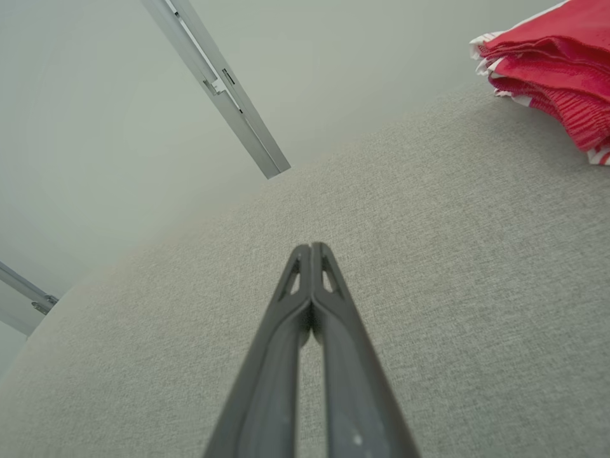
| the layered garment near <600, 83> depth estimate | 17.3 cm |
| the spot at <188, 159> distance from lens | 77.8 cm |
| nearer to lens (the spot at <283, 332> / the spot at <164, 367>) | The spot at <283, 332> |
| camera depth of the spot at <34, 306> | 109.5 cm |
| depth order the spot at <150, 439> vs the spot at <47, 385> - farther | The spot at <47, 385> |
| distance camera to the spot at <208, 385> | 22.8 cm |
